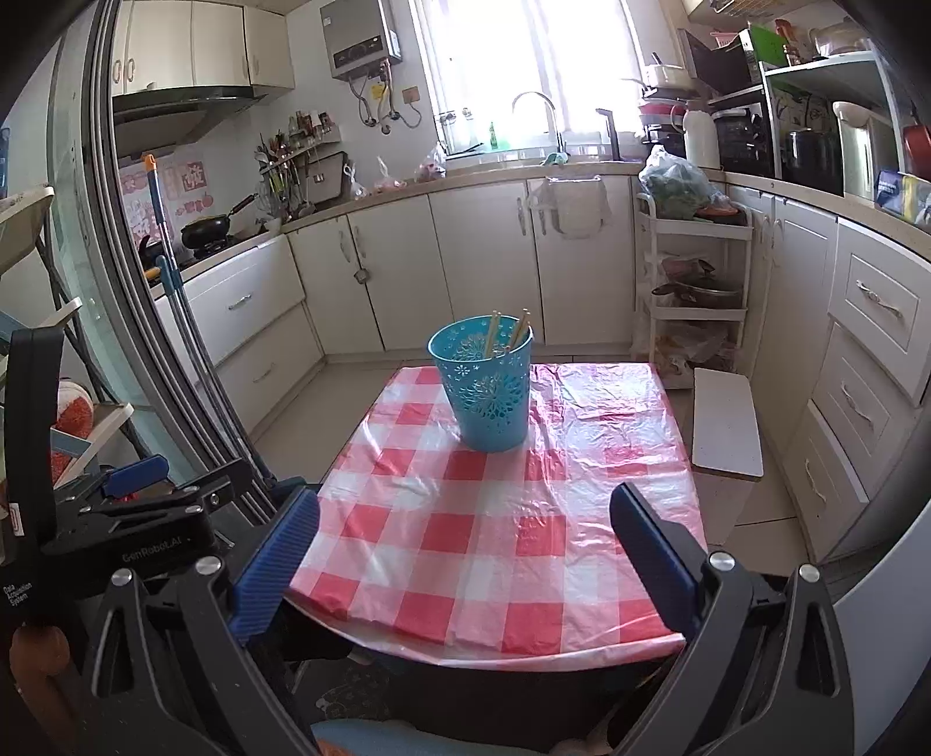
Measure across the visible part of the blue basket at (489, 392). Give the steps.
True size ≈ 19.4 cm
Edge pixels: (472, 318), (519, 444)
Size in pixels = √((519 − 472)² + (444 − 318)²) = 134 px
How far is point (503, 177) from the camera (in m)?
1.101
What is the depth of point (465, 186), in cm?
115.0
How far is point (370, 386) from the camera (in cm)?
156.2
